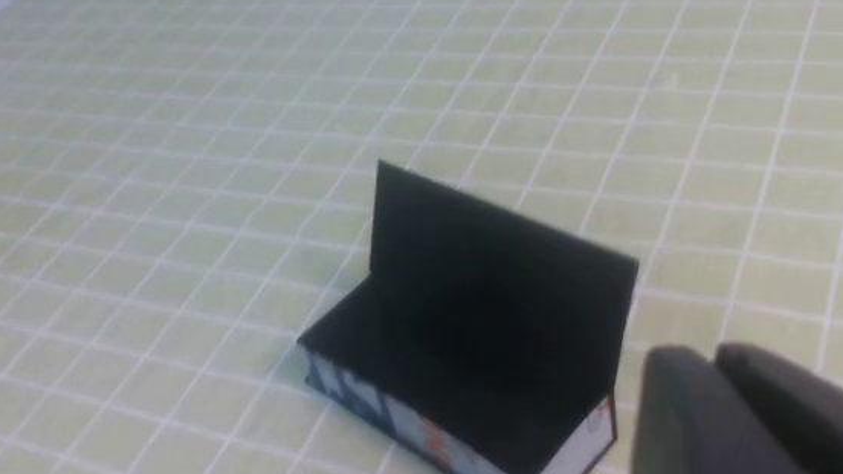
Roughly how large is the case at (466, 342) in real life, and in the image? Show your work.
True span: about 16.5 cm
Endpoints: (353, 290), (614, 410)
Span in the image = sqrt((614 - 353)^2 + (410 - 290)^2) = 287 px
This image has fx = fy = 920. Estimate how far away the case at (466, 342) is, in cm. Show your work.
Distance from the camera = focal length * true span / span in the image = 920 * 16.5 / 287 = 52.9 cm
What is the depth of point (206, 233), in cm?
69.3
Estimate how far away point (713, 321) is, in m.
0.511
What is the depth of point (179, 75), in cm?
89.8
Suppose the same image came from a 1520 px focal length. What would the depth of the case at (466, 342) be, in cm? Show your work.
Distance from the camera = focal length * true span / span in the image = 1520 * 16.5 / 287 = 87.4 cm
